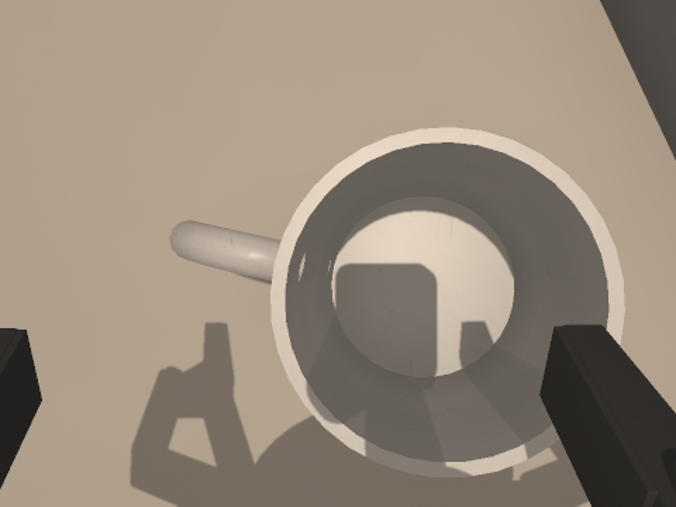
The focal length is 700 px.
Query: Find the distance between the spot at (589, 110) and the mug at (430, 296). Report lengths in cm.
Result: 8.6
Query: Estimate how far from the lens the spot at (589, 110) is. Report lengths in cm.
Result: 24.9
Query: Is the mug at (430, 296) at less than 40 centimetres from the camera? Return a boolean.
Result: True
Query: How far is the spot at (571, 210) from me, looking through this camera in cm?
Result: 14.3
